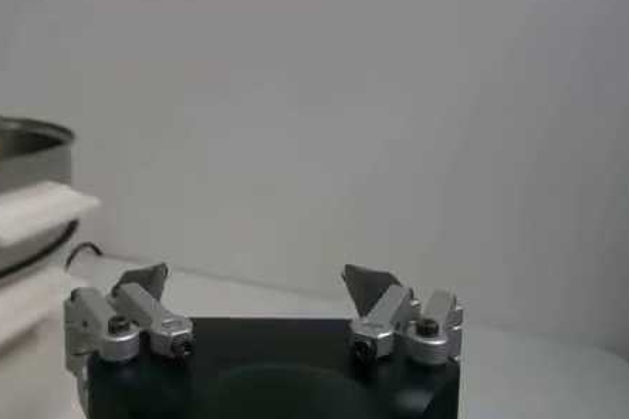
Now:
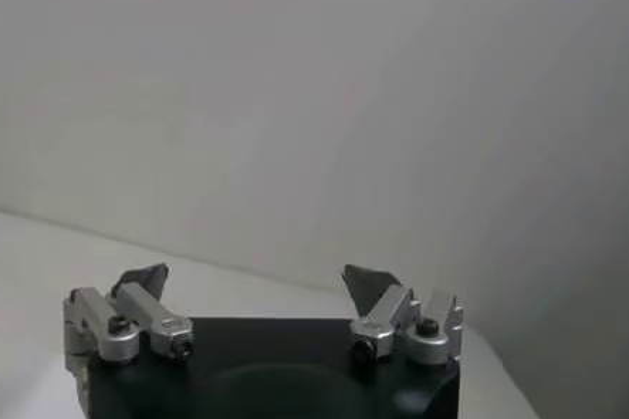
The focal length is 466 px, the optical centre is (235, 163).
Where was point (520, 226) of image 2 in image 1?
out of view
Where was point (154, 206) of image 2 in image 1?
[264, 248]
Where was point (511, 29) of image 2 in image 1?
[626, 44]
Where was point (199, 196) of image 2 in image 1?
[307, 237]
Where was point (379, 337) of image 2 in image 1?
on the gripper
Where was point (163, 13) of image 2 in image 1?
[259, 70]
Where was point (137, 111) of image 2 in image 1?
[241, 162]
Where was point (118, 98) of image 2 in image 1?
[223, 151]
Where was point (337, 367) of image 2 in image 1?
on the gripper
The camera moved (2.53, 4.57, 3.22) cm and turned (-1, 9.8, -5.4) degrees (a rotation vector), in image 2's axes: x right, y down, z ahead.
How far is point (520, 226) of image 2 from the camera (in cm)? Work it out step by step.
Match in image 1: out of view, so can't triangulate
Estimated depth ~ 51.3 cm
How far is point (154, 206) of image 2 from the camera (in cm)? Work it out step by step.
Match in image 1: (264, 248)
Lens distortion: small
Corrected for the turn = (264, 248) rotated by (1, -9.8, 5.4) degrees = (176, 239)
Shift in y = 239 - 206 = 33 px
Pixels from centre = 239 - 163 = 76 px
Depth = (focal length * move down - pixels from centre * move ahead) / shift = (466 * 4.57 - 76 * 3.22) / 33 = (2129.62 - 244.72) / 33 = 1884.9 / 33 = 57.1 cm
